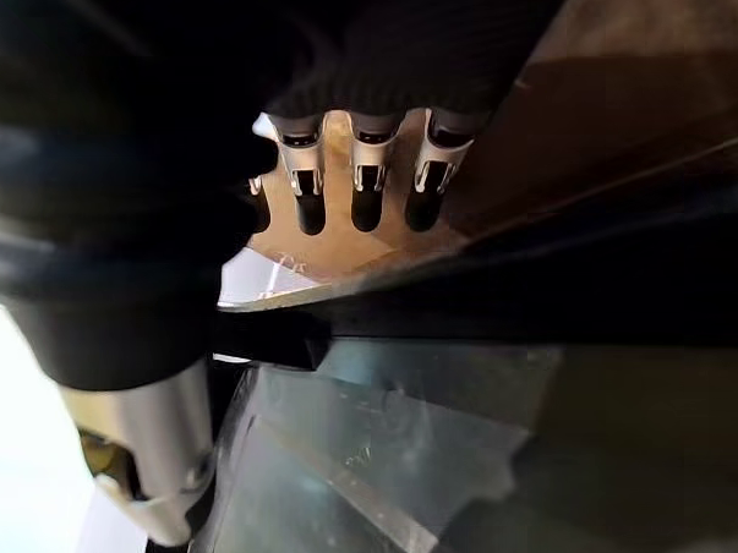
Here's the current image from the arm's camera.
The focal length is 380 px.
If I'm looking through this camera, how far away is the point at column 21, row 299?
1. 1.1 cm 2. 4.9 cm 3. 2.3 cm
2. 4.9 cm

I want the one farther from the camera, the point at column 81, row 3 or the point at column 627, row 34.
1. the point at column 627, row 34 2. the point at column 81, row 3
1. the point at column 627, row 34

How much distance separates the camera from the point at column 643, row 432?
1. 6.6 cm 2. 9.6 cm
1. 6.6 cm

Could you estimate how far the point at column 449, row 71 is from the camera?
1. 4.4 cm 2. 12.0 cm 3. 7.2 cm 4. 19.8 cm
3. 7.2 cm

